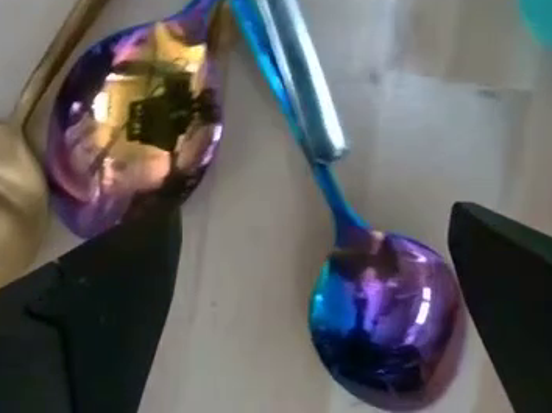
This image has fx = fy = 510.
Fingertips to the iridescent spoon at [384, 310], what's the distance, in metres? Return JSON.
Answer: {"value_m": 0.039}
